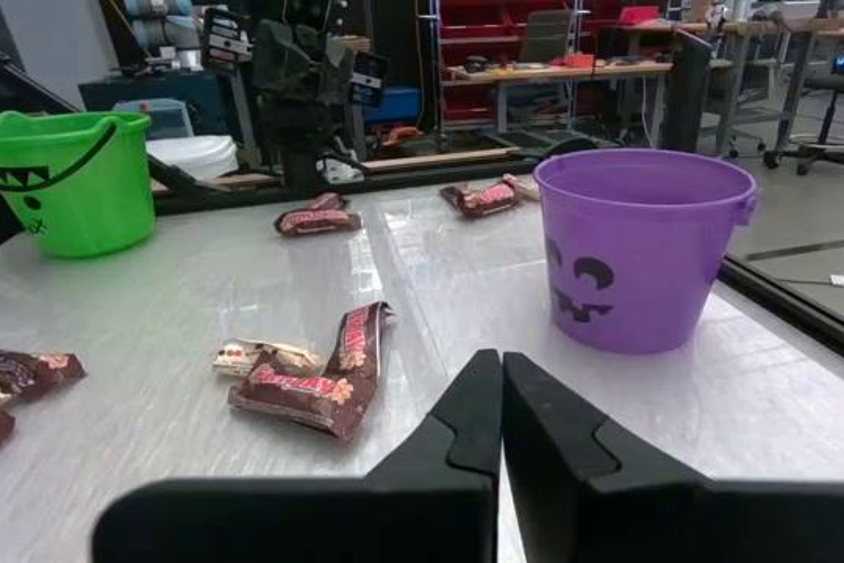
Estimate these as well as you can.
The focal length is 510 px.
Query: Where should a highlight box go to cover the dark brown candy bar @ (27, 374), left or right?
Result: left
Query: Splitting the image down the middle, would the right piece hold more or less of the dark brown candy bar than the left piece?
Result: less
